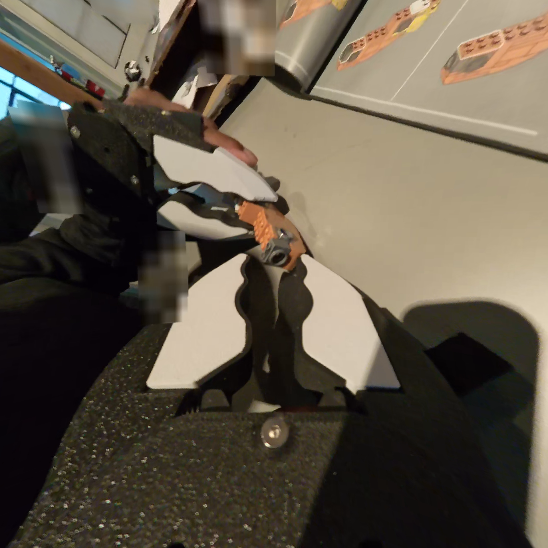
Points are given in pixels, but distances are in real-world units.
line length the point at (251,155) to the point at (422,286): 14.8 cm
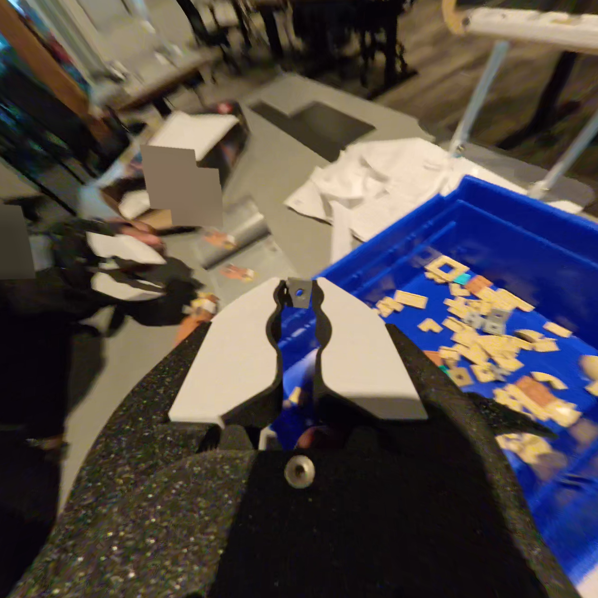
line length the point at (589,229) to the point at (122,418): 29.9 cm
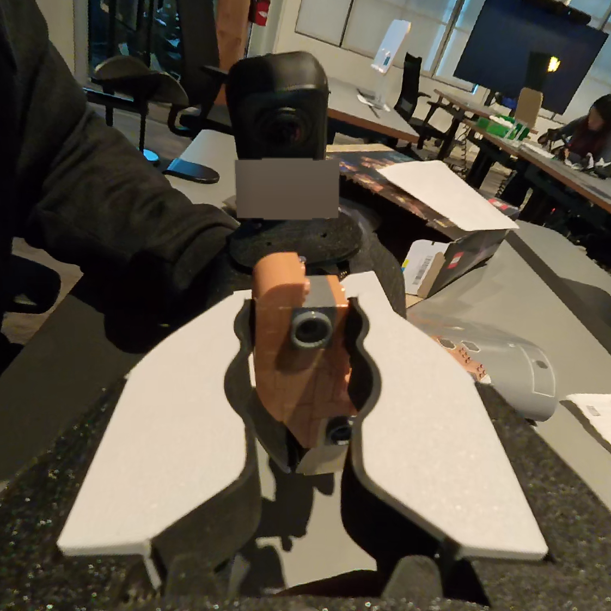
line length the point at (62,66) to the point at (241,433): 34.9 cm
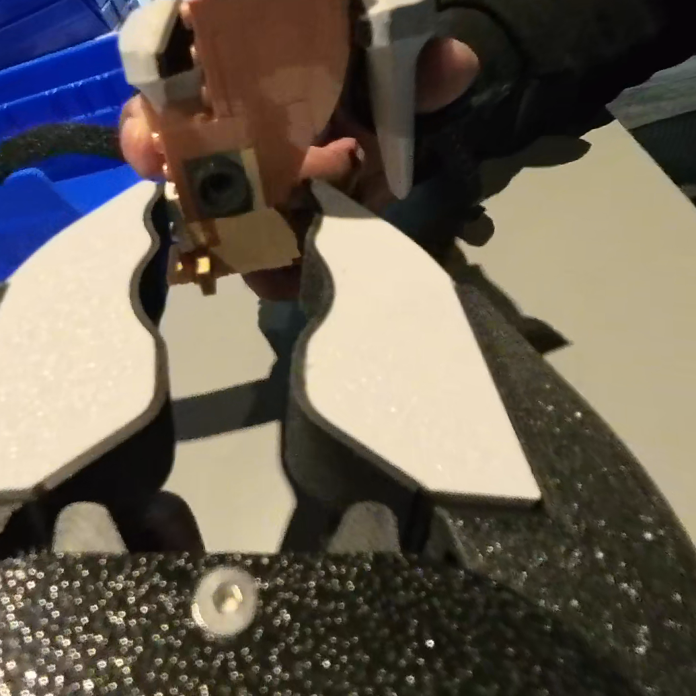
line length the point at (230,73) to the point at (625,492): 8.7 cm
